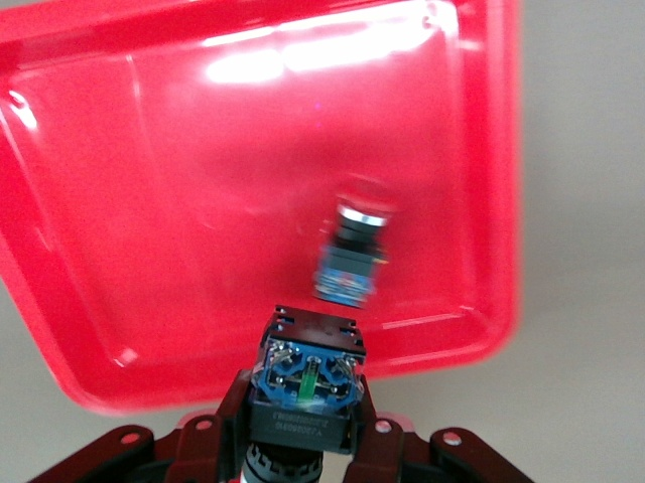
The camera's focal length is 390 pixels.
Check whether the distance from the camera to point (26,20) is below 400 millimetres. Yes
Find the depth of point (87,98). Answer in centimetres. 24.0 centimetres
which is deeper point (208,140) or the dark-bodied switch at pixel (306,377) Point (208,140)
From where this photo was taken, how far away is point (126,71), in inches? 9.2 inches
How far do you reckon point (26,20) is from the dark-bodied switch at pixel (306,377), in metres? 0.230 metres
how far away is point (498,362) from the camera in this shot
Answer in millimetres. 313 millimetres
